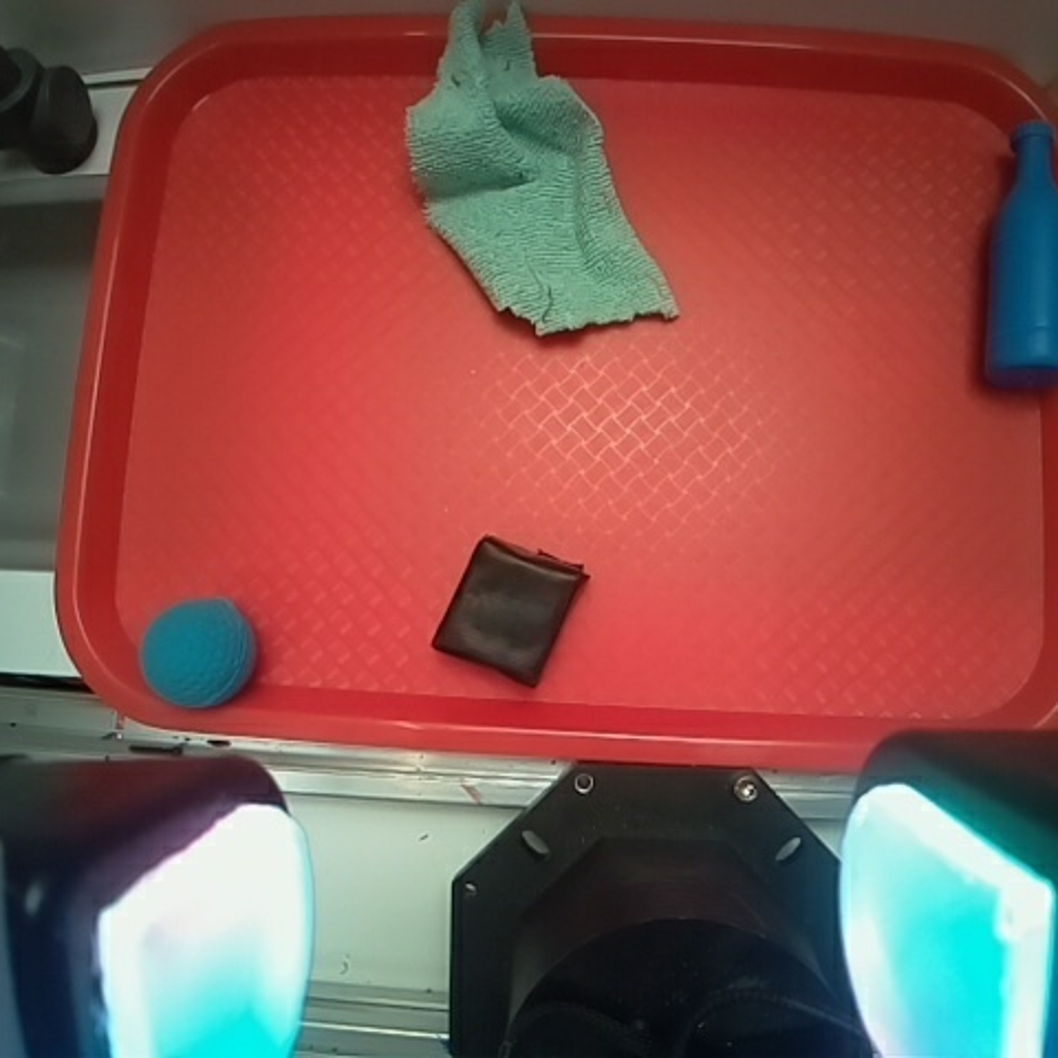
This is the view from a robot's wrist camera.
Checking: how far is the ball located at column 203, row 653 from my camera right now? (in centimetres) 26.8
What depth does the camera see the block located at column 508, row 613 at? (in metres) 0.279
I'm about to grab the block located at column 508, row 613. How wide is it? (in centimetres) 4.2
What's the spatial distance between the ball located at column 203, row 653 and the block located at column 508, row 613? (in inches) 4.5
